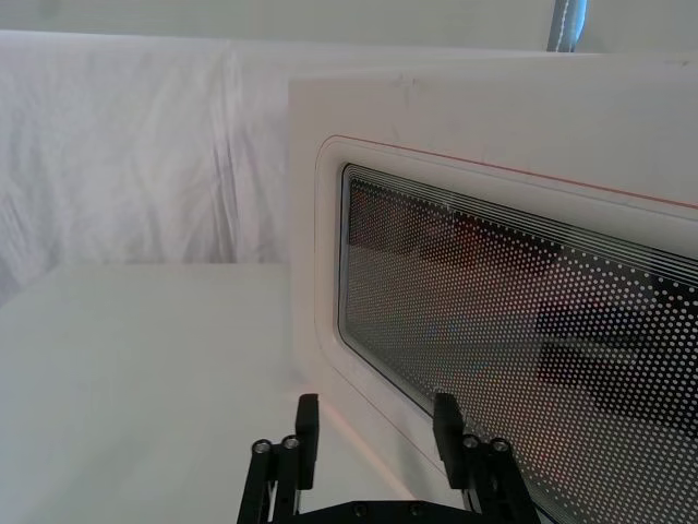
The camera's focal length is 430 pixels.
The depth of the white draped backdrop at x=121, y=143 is 63 centimeters.
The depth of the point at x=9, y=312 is 49 centimeters.
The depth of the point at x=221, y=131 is 64 centimeters.
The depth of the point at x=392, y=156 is 22 centimeters.
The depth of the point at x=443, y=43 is 84 centimeters.
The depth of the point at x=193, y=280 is 59 centimeters.
